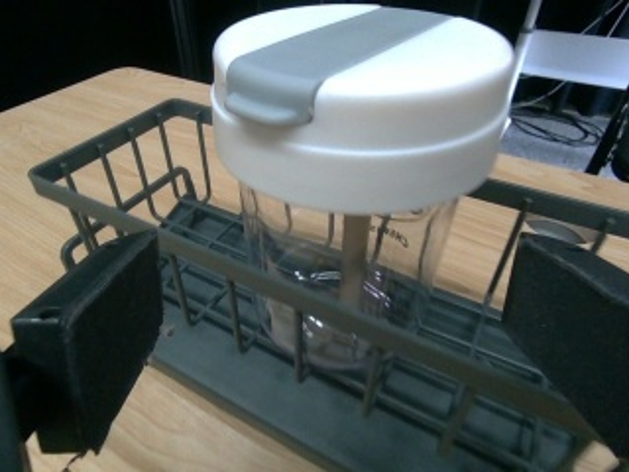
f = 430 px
**Question:** Is the surface at (x=6, y=235) more remote from the camera than the surface at (x=366, y=213)?
**Answer:** Yes.

**Question:** Give a pixel on a jar, and its distance along the optical axis in centimeters.
**Answer:** (x=354, y=177), 10 cm

**Question:** What's the distance to the surface at (x=563, y=358) from the camera position? In centimeters, please. Roughly is fine.
**Answer:** 8

